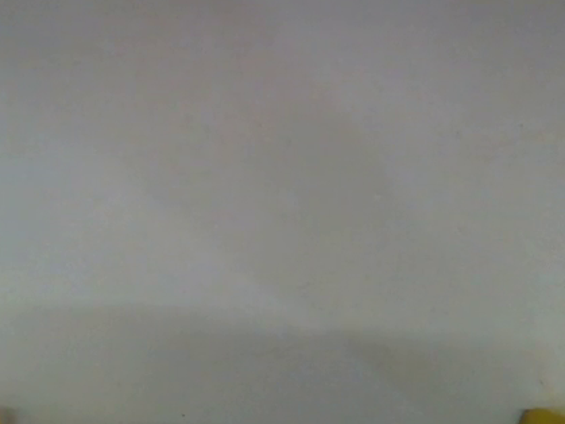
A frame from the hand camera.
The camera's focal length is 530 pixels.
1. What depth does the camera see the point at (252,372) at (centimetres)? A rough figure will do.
9 cm
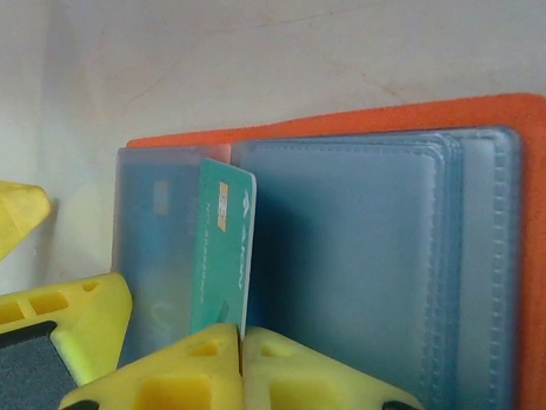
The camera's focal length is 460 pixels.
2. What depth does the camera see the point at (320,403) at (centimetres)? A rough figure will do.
8 cm
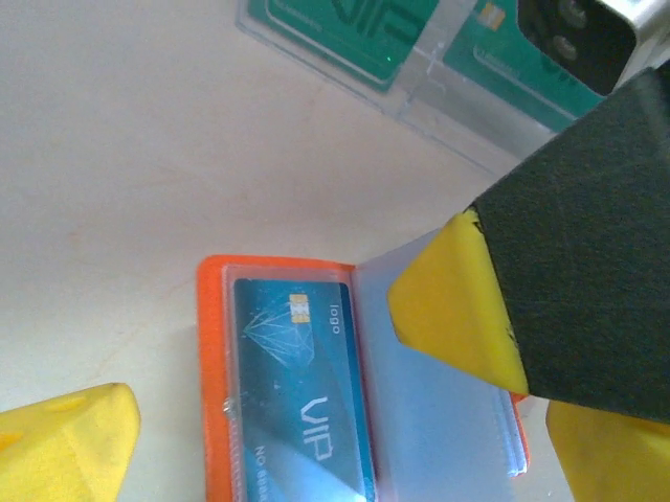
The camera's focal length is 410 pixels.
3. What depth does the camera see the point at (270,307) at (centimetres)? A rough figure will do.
15 cm
